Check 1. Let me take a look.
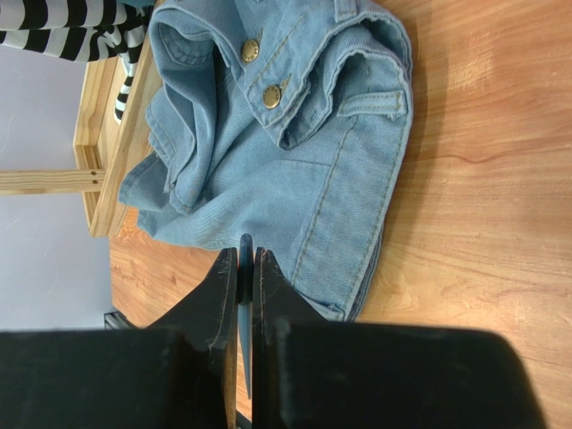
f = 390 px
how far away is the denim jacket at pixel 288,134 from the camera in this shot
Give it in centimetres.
29.8 centimetres
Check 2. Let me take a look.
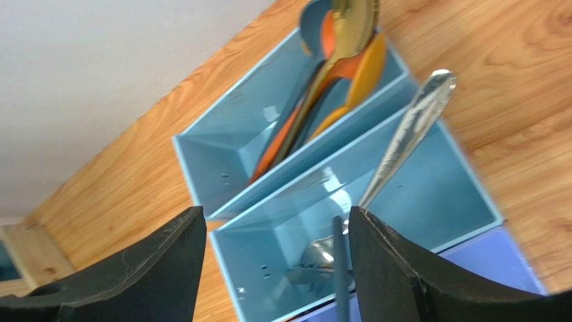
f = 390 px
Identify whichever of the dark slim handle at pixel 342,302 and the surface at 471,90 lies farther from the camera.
the surface at 471,90
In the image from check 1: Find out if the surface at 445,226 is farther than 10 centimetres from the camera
yes
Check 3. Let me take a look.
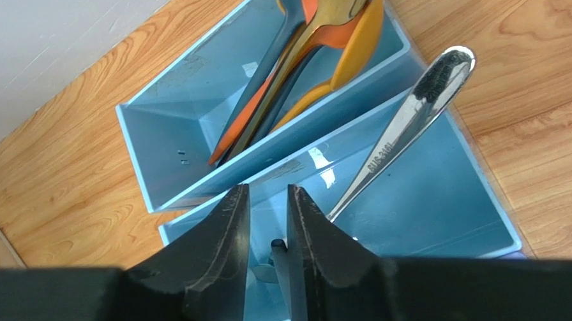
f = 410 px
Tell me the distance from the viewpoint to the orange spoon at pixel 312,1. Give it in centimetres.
18.6 centimetres
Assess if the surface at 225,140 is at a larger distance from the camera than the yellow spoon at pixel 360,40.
yes
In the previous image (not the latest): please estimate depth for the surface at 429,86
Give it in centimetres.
19.5 centimetres
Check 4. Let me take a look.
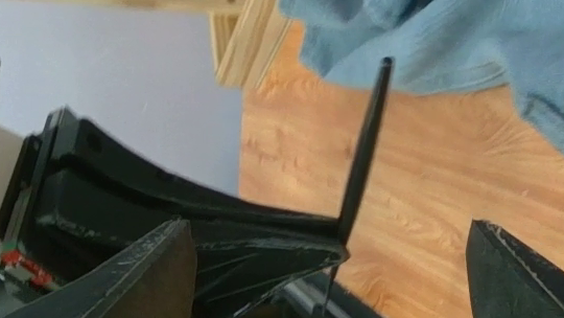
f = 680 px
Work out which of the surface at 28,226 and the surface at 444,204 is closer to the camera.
the surface at 28,226
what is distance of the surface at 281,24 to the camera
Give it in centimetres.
72.2 centimetres
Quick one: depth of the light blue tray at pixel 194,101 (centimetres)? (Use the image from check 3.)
28.7 centimetres
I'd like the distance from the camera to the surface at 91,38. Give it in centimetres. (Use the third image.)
34.4 centimetres
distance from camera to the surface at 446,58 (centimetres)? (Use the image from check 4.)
40.5 centimetres
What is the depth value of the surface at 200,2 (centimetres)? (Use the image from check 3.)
32.0 centimetres
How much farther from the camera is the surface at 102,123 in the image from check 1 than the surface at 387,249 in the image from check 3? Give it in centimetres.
50.4 centimetres
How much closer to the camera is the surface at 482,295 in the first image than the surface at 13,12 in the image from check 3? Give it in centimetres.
7.2 centimetres
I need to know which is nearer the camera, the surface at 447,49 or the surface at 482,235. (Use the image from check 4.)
the surface at 482,235
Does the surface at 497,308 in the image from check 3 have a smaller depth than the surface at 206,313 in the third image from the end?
yes
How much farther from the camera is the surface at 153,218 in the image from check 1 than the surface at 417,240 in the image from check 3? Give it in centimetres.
27.4 centimetres
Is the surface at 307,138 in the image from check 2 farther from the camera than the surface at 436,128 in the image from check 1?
yes
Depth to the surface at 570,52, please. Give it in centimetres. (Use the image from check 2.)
23.6 centimetres
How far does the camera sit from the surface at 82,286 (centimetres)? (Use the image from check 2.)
7.5 centimetres
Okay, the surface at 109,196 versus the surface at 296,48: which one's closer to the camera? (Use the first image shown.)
the surface at 296,48
